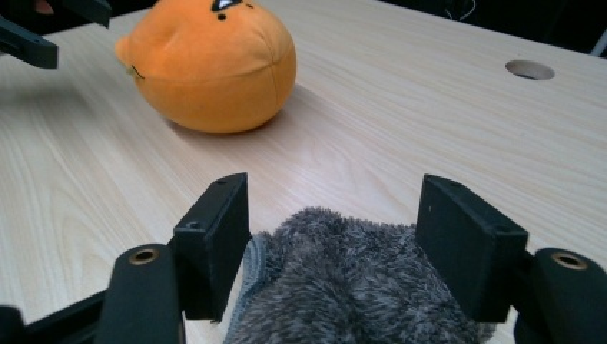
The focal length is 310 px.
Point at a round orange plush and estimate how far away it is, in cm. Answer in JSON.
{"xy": [205, 52], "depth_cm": 21.5}
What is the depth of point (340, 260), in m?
0.159
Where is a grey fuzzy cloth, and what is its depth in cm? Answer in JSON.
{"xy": [367, 308], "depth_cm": 12.6}
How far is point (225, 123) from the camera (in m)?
0.249
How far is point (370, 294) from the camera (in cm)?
13.2
